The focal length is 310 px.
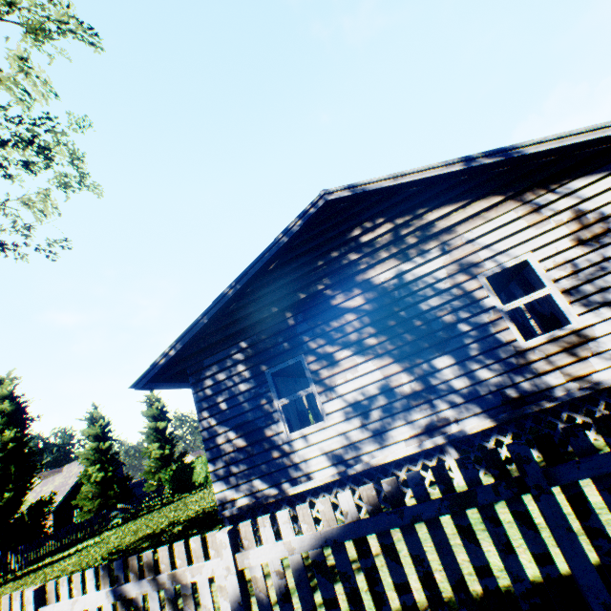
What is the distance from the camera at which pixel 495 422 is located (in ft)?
17.7

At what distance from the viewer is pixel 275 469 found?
21.7 ft

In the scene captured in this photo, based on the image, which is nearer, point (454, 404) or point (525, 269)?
point (454, 404)

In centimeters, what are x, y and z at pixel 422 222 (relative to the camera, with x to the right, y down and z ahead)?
(259, -183, 675)

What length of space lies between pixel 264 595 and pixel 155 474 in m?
38.0

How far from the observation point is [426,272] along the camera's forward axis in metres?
6.48

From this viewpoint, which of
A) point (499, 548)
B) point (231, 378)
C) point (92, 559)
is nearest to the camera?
point (499, 548)

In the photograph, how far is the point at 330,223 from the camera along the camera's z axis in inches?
296

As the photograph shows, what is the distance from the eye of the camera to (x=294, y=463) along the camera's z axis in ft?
21.4

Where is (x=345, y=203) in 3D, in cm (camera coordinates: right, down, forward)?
(97, -250, 751)

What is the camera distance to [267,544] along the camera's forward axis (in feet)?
8.41

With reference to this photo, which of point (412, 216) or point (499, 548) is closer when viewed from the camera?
point (499, 548)

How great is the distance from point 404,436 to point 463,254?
3.87 metres

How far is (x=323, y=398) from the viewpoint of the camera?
6.61m

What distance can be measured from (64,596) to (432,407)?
226 inches

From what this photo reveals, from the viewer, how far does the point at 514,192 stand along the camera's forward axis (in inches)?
246

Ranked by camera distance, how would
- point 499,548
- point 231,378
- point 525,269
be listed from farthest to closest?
point 525,269, point 231,378, point 499,548

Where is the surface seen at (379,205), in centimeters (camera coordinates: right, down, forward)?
(174, -235, 719)

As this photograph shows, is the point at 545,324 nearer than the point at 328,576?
No

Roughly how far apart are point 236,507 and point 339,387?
11.3ft

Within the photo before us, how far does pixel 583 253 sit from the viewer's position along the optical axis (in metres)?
5.61

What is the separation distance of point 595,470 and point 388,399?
4.30 meters

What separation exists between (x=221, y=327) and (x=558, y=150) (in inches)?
324
